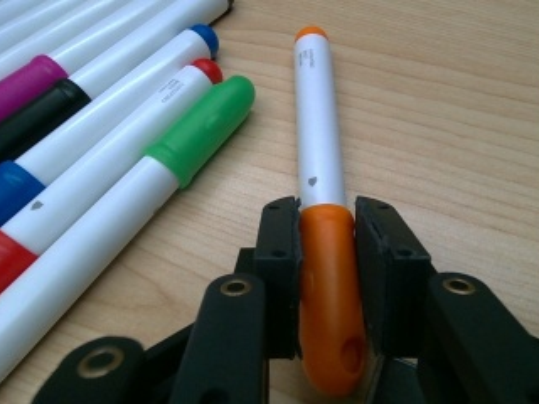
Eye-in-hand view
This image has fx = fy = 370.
From the camera's view, which side of the green-capped marker at x=187, y=143 should you push, right or left, to slide it away from the orange marker at x=332, y=334?
Right
If a banner gradually covered the image from the top down, which of the green-capped marker at x=187, y=143 or the orange marker at x=332, y=334 would be hidden first?
The green-capped marker
Suppose a lens blur is added that grows stronger with distance from the camera. Which of the green-capped marker at x=187, y=143 or the orange marker at x=332, y=334 would be more blurred?
The green-capped marker
If the orange marker at x=332, y=334 and the green-capped marker at x=187, y=143 swapped places, which way would the orange marker at x=332, y=334 have to move across the image, right or left?
Left
